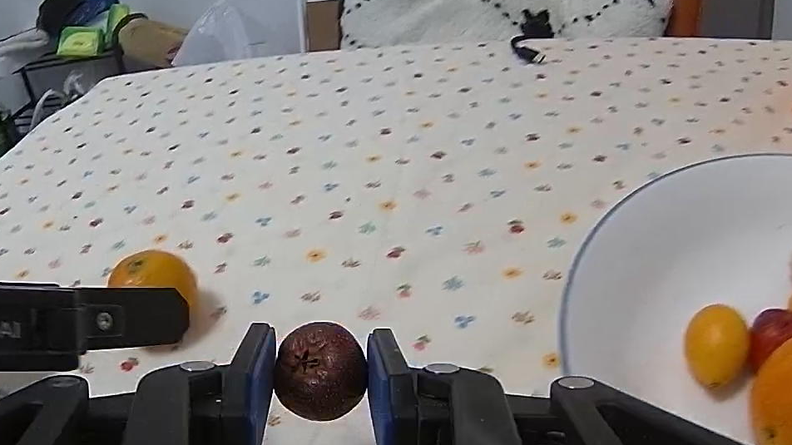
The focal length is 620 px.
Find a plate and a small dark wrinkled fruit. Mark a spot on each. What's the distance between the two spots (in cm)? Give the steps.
Plate: at (716, 229), depth ≈ 21.1 cm
Small dark wrinkled fruit: at (319, 363), depth ≈ 12.4 cm
Offset in the image plane ≈ 15.7 cm
Depth offset = 21.1 - 12.4 = 8.7 cm
Distance = √(offset in the image plane² + depth offset²) = √(15.7² + 8.7²) = 17.9 cm
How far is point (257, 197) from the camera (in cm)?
33.6
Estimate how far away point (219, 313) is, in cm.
26.1
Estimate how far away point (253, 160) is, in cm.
37.1
